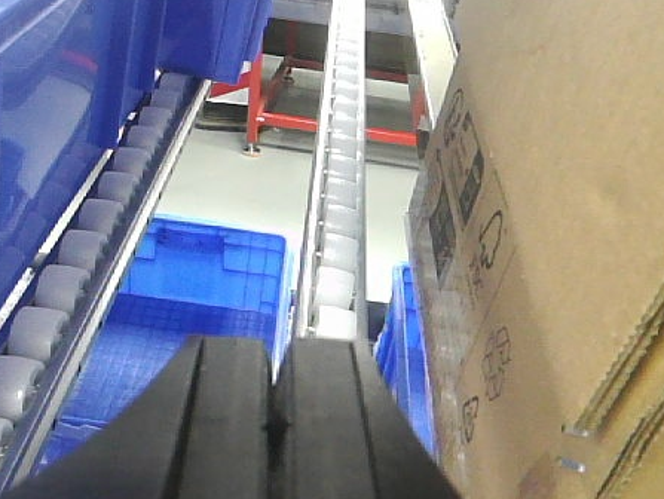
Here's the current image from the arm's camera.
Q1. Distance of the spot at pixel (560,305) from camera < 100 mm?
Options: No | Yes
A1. No

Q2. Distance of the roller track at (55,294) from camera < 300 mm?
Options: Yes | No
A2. No

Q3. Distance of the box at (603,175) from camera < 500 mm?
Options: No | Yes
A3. Yes

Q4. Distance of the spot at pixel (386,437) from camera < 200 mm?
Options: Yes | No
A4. Yes

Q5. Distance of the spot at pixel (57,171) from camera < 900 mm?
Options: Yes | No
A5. Yes

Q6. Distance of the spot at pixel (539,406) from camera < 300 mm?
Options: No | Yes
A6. Yes

